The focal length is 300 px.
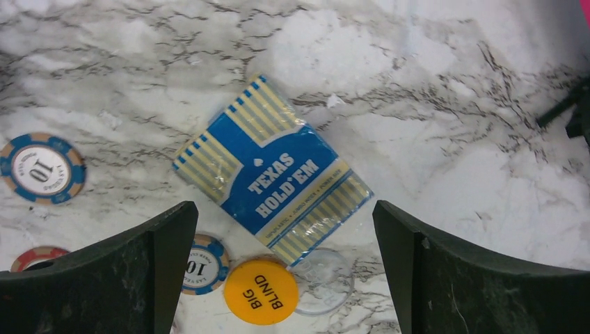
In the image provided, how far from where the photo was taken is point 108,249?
0.09 meters

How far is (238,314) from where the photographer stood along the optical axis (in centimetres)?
20.1

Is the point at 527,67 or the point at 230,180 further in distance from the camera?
the point at 527,67

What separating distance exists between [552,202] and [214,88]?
24.5 cm

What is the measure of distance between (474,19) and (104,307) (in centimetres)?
21.6

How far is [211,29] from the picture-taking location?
0.15 meters

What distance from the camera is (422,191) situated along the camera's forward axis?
199mm

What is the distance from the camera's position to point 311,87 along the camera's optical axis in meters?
0.17

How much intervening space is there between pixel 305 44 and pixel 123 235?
126 millimetres

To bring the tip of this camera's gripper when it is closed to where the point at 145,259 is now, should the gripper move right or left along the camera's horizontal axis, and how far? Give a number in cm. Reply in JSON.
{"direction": "left", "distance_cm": 4.4}

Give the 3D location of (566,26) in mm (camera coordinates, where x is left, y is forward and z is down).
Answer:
(-161, 179, -85)

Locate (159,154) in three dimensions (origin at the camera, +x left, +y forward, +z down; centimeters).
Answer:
(7.7, 16.9, -0.8)

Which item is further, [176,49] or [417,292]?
[176,49]

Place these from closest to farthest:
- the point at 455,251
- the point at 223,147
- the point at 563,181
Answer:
the point at 455,251 < the point at 223,147 < the point at 563,181

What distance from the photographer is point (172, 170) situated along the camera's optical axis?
0.567ft

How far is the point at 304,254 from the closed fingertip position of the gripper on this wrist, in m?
0.04

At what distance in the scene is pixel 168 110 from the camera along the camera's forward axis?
164 millimetres

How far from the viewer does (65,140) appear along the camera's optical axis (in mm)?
161

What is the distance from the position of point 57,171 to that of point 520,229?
0.30m

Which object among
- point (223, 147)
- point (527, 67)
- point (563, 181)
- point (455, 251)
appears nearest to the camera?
point (455, 251)

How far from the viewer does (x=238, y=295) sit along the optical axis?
19.6 centimetres

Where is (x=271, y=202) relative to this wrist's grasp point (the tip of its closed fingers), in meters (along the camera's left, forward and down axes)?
(0.008, 0.013, -0.001)

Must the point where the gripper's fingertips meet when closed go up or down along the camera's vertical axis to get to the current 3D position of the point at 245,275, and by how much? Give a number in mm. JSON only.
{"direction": "down", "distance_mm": 49}

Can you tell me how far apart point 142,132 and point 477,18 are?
7.87 inches

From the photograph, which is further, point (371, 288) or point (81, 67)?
point (371, 288)

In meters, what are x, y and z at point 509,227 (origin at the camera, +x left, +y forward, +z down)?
(-0.154, 0.217, 0.043)

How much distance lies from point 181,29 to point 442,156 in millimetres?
170
